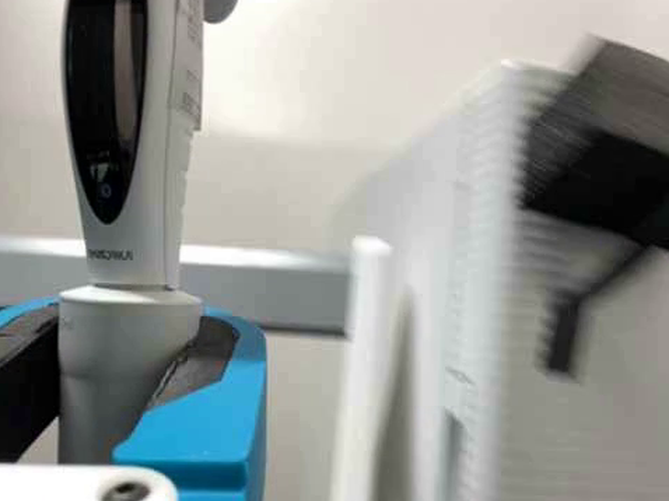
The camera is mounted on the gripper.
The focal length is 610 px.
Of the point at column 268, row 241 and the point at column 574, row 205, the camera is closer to the point at column 574, row 205.
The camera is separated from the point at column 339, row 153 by 1.121 meters.
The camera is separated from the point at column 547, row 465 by 0.281 meters.
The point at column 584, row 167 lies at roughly 0.238 meters from the camera.
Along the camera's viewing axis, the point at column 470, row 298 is 0.304 meters out.
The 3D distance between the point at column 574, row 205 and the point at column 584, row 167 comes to 0.025 meters.
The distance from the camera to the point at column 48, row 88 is 1.173 meters.
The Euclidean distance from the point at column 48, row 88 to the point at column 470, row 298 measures 1.113 meters.
